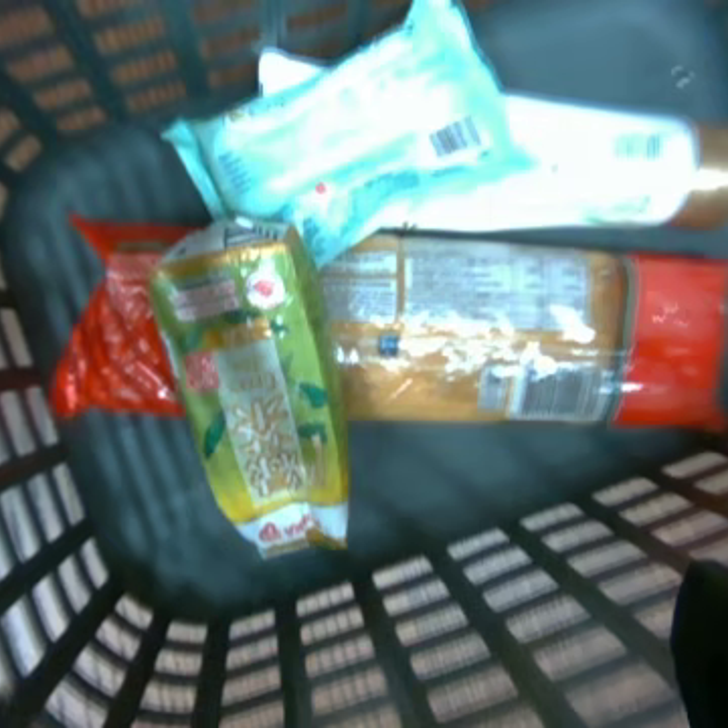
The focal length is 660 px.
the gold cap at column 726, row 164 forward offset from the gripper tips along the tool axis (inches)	8.6
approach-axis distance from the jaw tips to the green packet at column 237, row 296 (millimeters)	152
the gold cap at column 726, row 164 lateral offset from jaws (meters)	0.176 right
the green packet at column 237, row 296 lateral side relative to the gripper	left
